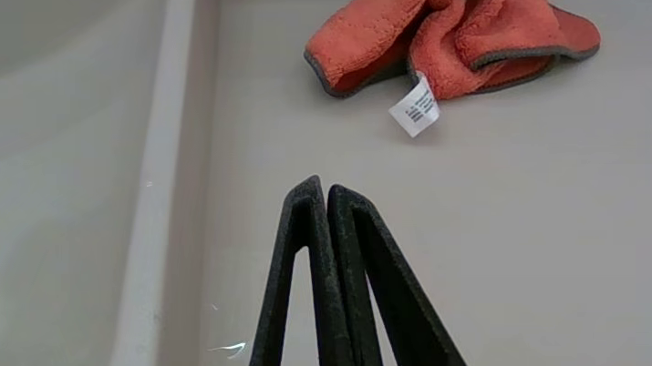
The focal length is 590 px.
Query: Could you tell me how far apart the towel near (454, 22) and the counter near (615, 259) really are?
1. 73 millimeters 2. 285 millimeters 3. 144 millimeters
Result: 3
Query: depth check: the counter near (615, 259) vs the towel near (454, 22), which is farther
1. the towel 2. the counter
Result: 1
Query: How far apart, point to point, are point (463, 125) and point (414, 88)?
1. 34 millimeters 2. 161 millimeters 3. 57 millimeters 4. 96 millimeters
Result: 1
